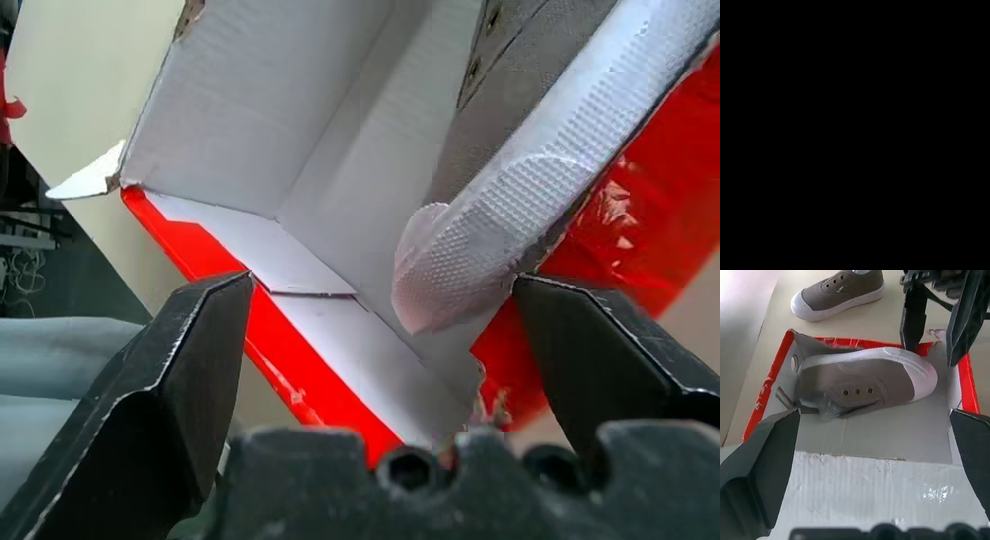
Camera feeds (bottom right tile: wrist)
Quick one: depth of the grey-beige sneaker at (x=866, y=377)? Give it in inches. 9.5 inches.
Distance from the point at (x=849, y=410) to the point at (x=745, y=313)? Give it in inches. 12.0 inches.
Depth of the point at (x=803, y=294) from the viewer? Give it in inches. 14.6 inches.
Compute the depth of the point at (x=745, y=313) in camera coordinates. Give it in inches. 16.2 inches.
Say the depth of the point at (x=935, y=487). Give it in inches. 6.5 inches.
